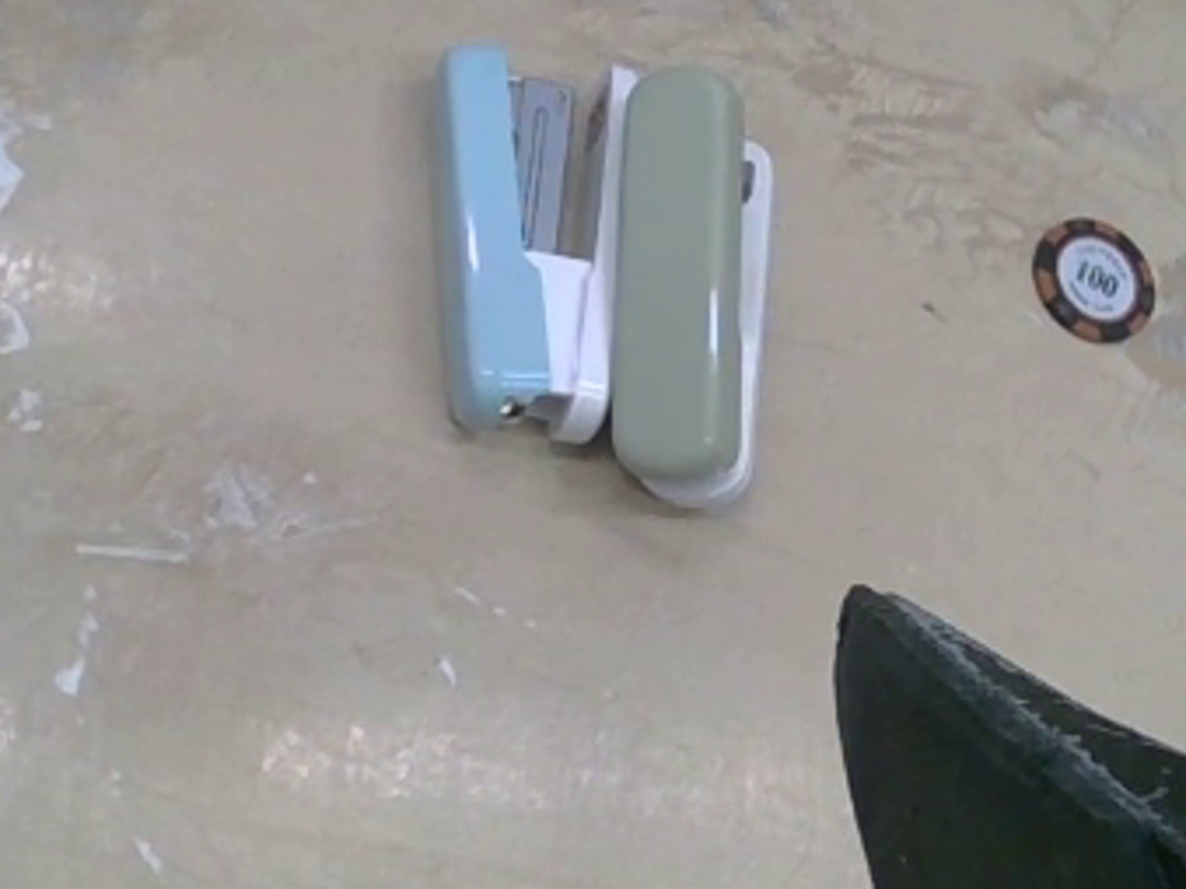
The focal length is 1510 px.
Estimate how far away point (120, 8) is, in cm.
40.9
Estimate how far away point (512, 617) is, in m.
0.379
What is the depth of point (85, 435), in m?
0.369
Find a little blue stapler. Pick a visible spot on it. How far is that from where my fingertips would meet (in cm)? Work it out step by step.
Where the fingertips would meet: pixel (393, 621), depth ≈ 14.8 cm
Little blue stapler: pixel (610, 201), depth ≈ 38.8 cm
Forward = object depth - fingertip depth = 38.8 - 14.8 = 24.0 cm
Right of the fingertips ≈ 4.3 cm
Down from the fingertips ≈ -6.9 cm
Distance = sqrt(forward^2 + right^2 + down^2) = sqrt(24.0^2 + 4.3^2 + (-6.9)^2) = 25.3 cm
